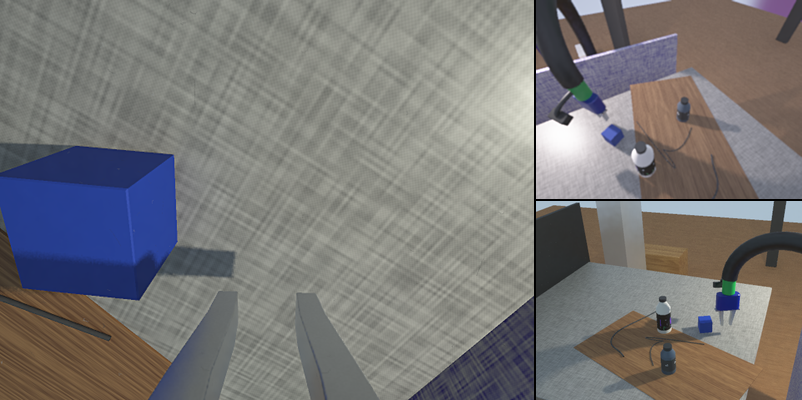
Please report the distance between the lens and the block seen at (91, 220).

4.7 inches

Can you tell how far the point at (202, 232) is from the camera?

6.9 inches

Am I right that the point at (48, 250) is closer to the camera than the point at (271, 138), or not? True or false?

true

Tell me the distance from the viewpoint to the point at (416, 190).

6.2 inches

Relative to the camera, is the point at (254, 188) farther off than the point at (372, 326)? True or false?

false

